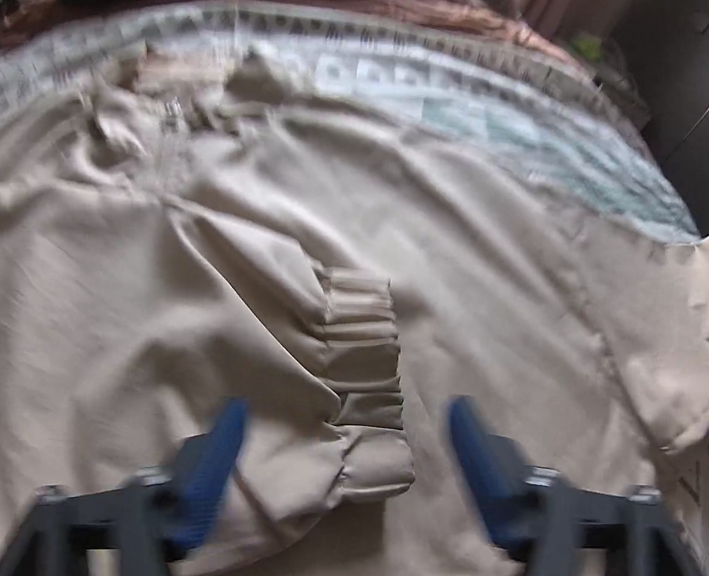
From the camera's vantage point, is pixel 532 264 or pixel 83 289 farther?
pixel 532 264

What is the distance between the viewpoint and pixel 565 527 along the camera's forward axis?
5.5 cm

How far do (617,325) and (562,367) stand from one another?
0.098m

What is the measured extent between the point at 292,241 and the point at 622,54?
5.368 feet

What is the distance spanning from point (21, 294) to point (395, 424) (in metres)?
0.208

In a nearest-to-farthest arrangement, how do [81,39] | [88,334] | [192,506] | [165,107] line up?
[192,506]
[88,334]
[165,107]
[81,39]

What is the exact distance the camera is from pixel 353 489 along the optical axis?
0.131 meters

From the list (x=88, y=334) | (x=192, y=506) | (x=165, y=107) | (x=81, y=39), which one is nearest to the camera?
(x=192, y=506)

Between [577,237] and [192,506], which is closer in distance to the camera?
[192,506]

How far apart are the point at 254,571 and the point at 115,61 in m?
0.391

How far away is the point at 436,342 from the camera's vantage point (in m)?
0.207

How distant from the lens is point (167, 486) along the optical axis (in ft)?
0.218

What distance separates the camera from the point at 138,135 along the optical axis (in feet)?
0.728

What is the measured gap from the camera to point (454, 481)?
16.6 cm

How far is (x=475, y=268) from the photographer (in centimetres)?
24.5

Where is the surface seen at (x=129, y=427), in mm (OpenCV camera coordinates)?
(-99, 60, 136)

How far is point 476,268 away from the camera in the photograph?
0.805 feet

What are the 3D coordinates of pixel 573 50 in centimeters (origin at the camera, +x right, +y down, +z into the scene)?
(81.4, -88.8, 102.3)

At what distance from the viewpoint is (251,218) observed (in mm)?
211

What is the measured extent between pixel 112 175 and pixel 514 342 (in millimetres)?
280

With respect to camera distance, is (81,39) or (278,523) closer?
(278,523)

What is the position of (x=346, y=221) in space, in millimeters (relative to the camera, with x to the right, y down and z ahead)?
(-5, -42, 237)

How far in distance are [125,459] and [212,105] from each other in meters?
0.247
